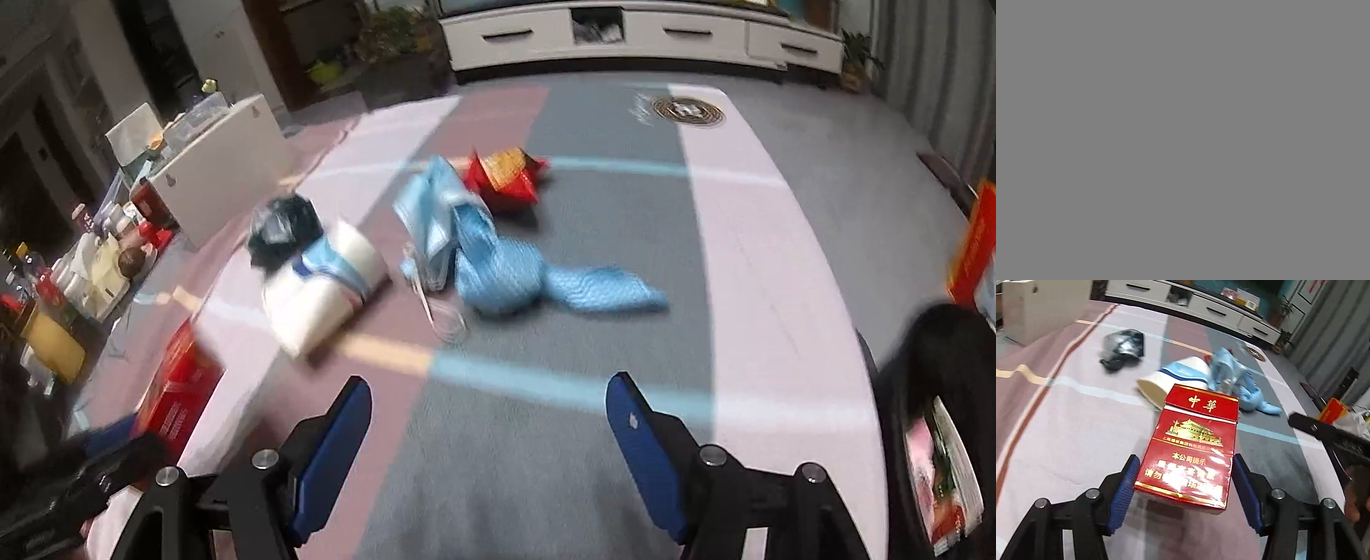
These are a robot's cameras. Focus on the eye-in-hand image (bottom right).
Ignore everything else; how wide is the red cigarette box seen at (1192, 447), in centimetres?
I'd estimate 5.3 centimeters.
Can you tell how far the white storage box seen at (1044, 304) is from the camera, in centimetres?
Maybe 20.9 centimeters.
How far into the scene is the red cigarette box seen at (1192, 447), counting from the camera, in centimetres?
The red cigarette box seen at (1192, 447) sits about 11.4 centimeters away.
